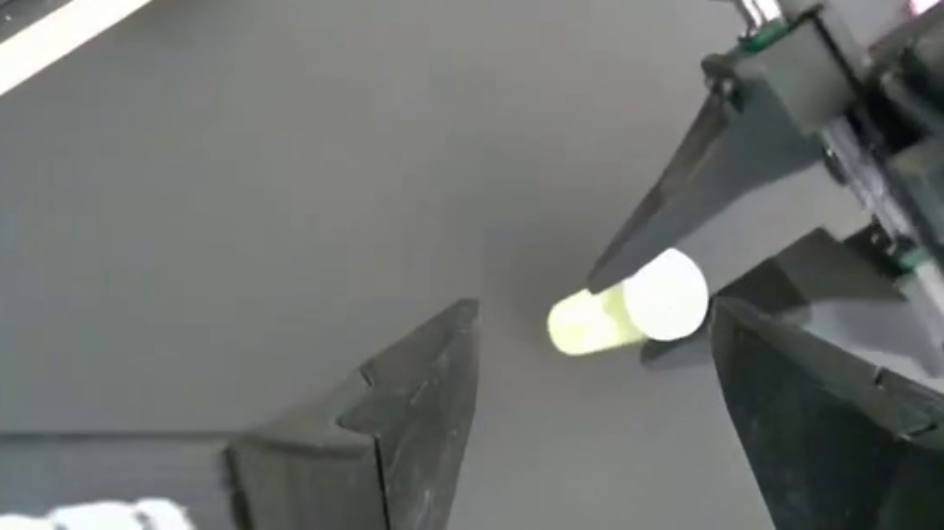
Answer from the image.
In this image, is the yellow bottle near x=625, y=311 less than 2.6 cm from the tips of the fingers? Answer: No
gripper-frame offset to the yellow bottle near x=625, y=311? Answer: 1.5 cm to the right; 2.9 cm down; 5.3 cm forward
